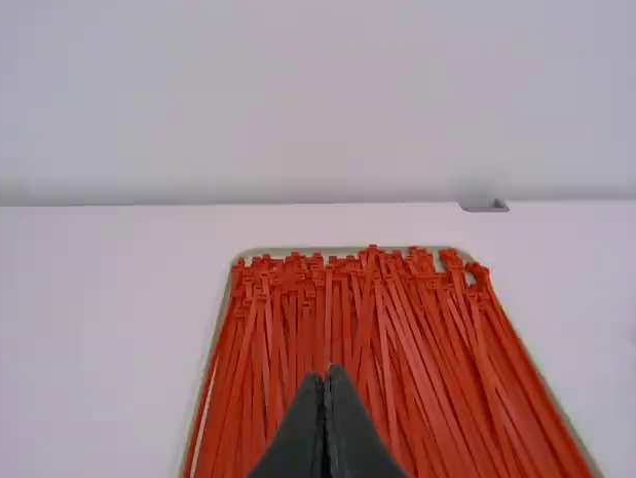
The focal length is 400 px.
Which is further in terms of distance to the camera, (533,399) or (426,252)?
(426,252)

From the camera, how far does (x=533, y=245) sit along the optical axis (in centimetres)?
47.9

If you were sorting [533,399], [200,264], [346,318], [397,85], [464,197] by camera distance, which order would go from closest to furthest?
[533,399] → [346,318] → [200,264] → [397,85] → [464,197]

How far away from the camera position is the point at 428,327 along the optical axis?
342 mm

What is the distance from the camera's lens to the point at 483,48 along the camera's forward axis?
49.2 centimetres

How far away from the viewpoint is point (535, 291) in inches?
16.02

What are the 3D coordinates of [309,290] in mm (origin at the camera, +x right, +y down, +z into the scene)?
(-8, 49, 381)

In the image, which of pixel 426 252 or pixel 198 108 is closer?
pixel 426 252

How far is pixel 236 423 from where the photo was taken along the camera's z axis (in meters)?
0.272

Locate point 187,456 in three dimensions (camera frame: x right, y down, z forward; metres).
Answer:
(-0.084, 0.141, 0.256)

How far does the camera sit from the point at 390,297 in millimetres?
372

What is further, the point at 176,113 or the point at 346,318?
the point at 176,113

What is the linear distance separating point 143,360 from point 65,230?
0.871 ft

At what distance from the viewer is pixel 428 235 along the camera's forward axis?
0.497 metres

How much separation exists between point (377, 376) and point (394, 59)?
1.258ft

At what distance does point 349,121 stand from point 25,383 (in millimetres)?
441

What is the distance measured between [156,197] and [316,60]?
0.964ft

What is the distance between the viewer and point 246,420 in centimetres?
27.4

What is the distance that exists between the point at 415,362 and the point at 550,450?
0.102 m

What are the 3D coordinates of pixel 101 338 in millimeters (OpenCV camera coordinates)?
(-188, 86, 347)

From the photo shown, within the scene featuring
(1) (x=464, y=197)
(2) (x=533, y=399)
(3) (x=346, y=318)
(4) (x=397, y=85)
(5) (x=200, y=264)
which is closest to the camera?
(2) (x=533, y=399)

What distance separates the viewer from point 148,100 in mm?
510

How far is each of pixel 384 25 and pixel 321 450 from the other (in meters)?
0.510
